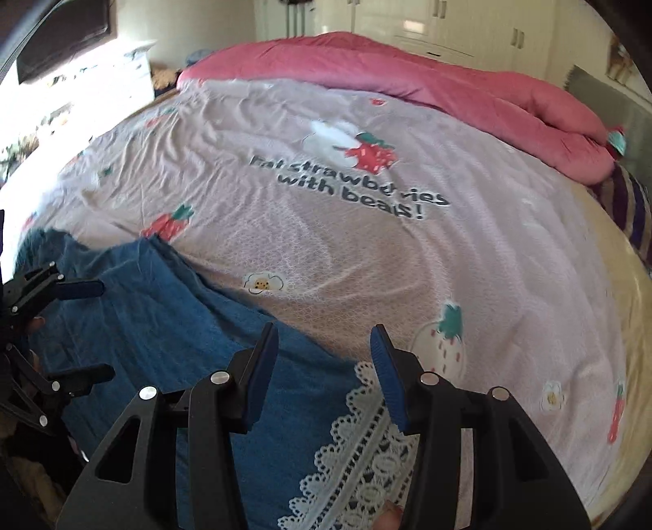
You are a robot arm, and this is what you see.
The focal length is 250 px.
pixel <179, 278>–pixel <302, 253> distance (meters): 0.107
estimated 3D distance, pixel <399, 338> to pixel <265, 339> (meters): 0.099
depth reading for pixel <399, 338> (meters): 0.162
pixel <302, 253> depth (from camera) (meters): 0.213
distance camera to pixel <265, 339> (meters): 0.102
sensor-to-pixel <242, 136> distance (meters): 0.356
